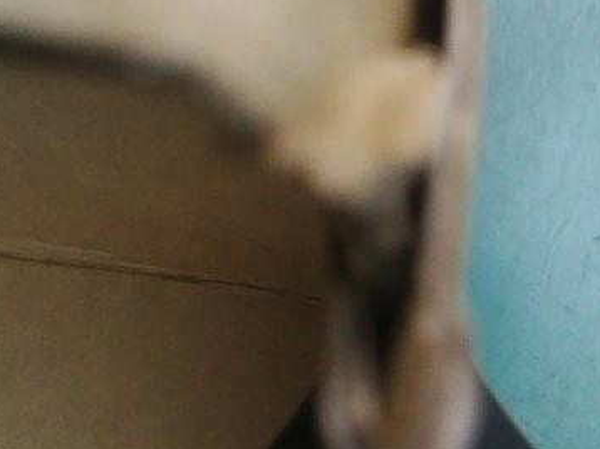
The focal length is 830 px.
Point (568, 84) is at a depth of 28.6 cm.
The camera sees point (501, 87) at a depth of 29.0 cm.
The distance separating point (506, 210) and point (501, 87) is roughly 4.4 cm.
